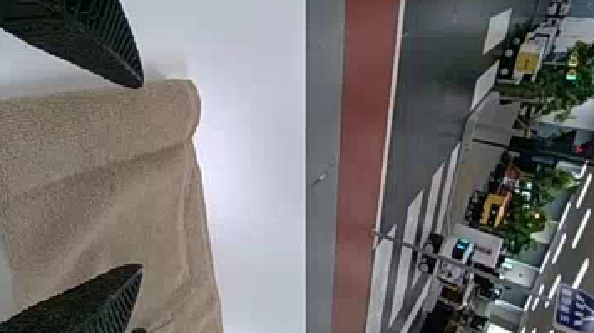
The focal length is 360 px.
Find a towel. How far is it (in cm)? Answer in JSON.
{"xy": [92, 173], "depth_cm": 29.9}
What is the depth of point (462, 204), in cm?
834.0
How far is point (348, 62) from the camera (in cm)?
233.8
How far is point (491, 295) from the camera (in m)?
11.09
